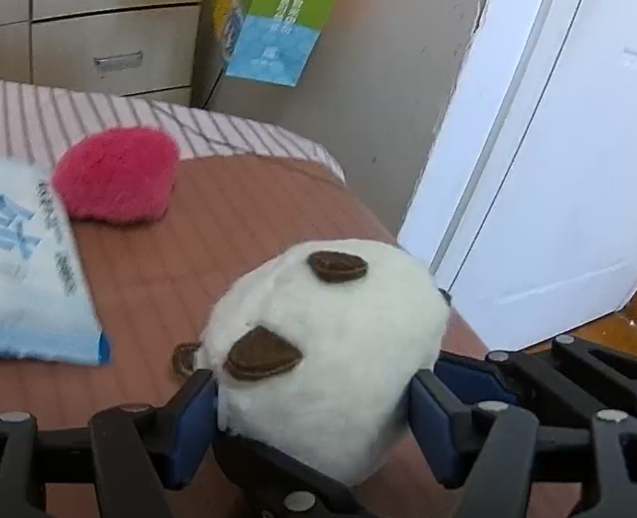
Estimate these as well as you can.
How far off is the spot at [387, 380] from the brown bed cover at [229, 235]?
6.2 inches or so.
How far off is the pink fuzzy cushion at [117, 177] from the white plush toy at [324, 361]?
6.2 inches or so.
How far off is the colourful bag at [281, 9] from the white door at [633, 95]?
21.4 inches or so.
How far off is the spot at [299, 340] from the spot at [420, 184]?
20.8 inches or so.
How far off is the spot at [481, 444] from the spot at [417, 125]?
21.8 inches or so.
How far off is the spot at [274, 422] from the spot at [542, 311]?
42.9 inches or so.
